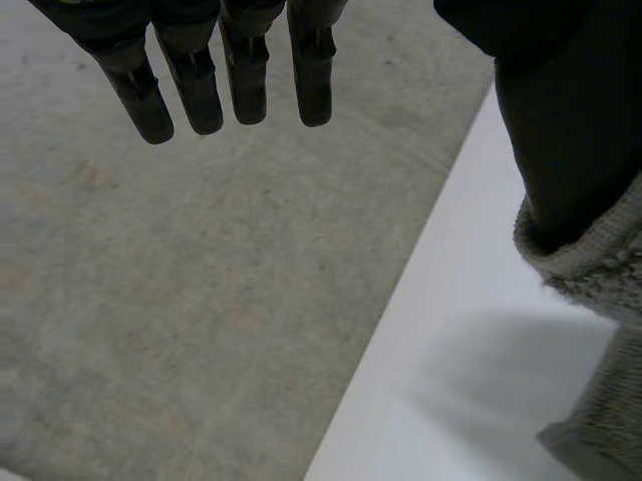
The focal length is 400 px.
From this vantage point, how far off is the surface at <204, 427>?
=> 46.9 centimeters.
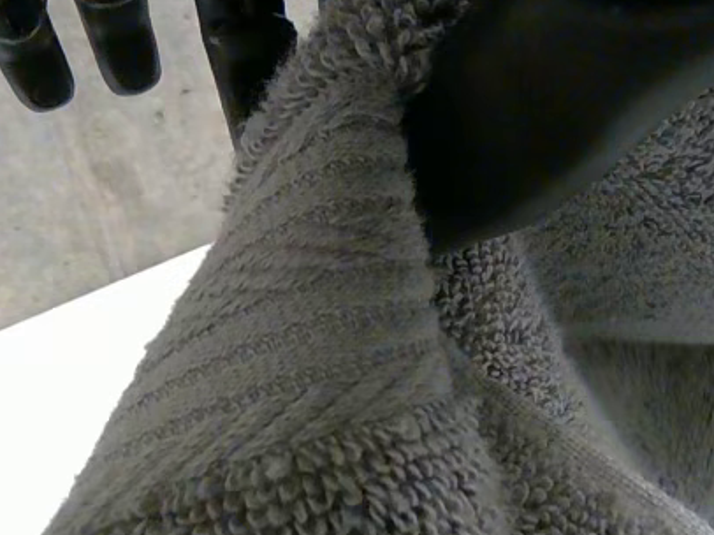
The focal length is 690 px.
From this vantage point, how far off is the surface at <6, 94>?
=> 64.4 centimeters.
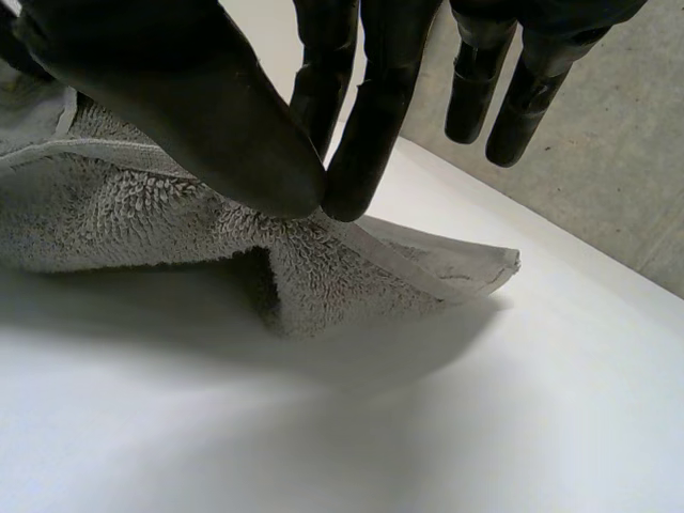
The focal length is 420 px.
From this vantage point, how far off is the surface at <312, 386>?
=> 19.4 centimeters.
